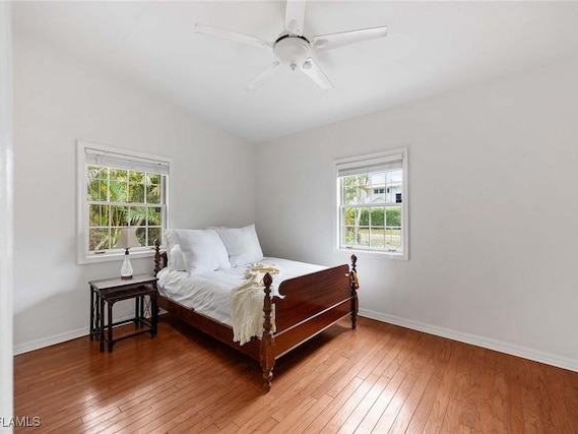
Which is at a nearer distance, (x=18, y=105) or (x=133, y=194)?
(x=18, y=105)

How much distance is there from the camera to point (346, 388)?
204cm

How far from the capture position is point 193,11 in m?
2.24

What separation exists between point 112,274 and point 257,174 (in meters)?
2.53

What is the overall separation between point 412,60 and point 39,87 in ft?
11.5

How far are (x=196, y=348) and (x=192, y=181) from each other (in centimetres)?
214

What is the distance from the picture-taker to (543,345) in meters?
2.33

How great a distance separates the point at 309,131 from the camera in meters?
3.96

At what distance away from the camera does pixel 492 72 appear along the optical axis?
98.3 inches

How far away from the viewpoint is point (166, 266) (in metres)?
3.49

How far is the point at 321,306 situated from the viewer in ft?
8.42

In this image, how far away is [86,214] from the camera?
298cm

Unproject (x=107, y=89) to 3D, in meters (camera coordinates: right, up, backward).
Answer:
(-1.99, 1.39, -3.10)

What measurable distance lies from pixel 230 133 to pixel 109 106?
162 cm

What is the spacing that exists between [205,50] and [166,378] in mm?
2853

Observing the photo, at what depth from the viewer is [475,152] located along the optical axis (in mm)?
2657

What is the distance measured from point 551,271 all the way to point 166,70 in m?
4.11

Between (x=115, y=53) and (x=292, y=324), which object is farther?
(x=115, y=53)

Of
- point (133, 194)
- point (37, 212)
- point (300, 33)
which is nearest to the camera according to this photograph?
point (300, 33)

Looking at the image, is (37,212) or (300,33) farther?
(37,212)

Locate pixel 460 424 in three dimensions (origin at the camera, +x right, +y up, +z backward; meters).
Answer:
(1.07, -1.28, -1.70)

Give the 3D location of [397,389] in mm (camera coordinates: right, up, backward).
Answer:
(799, -1267, -2020)

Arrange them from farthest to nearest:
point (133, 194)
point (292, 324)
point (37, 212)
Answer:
point (133, 194) > point (37, 212) > point (292, 324)
